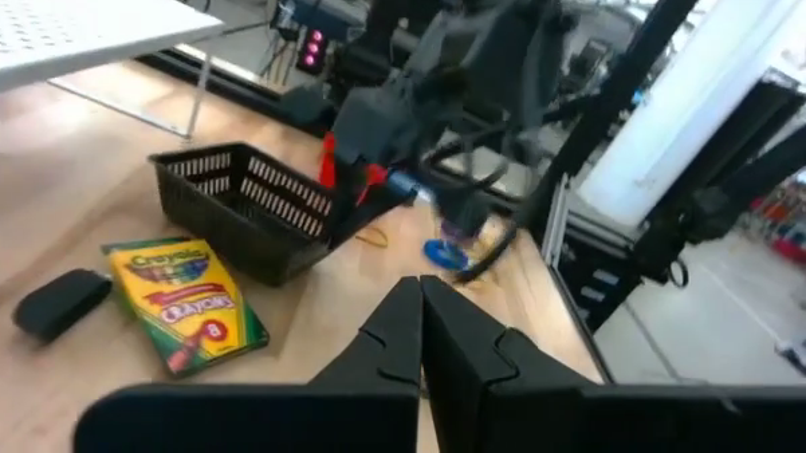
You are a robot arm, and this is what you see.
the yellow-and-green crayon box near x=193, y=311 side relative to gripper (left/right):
left
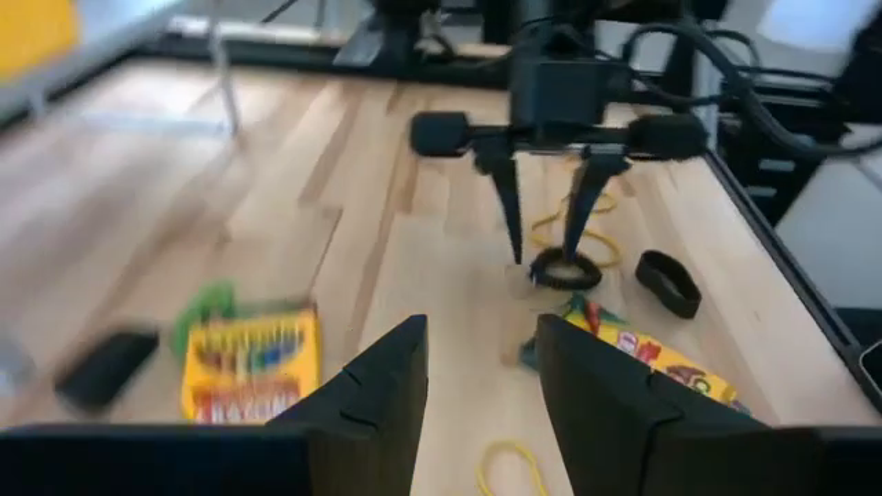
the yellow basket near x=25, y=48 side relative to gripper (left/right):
left
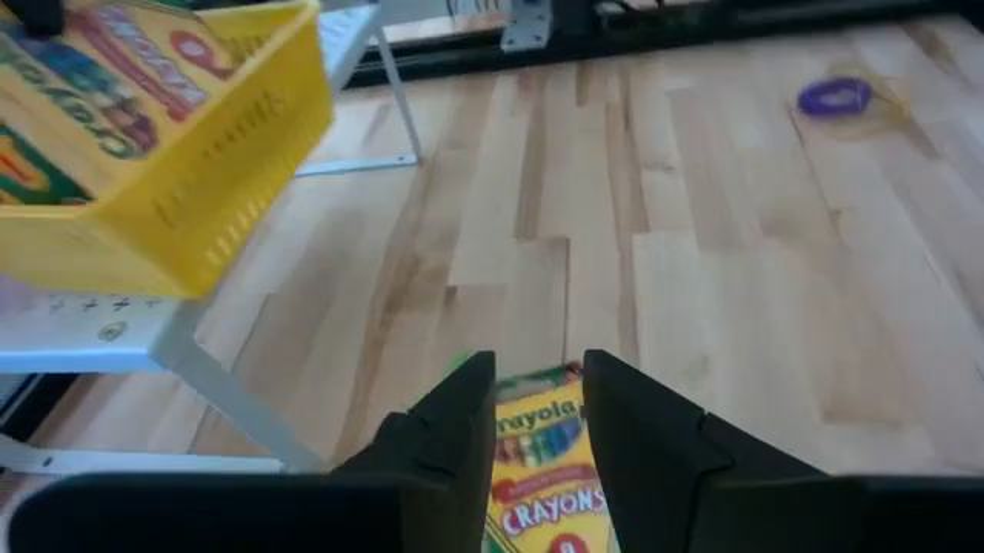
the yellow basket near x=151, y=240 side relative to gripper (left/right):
left
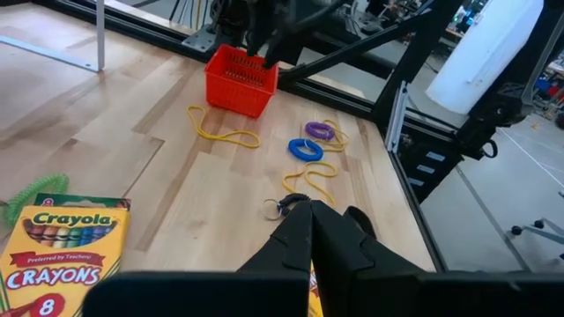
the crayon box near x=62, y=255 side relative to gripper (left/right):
left
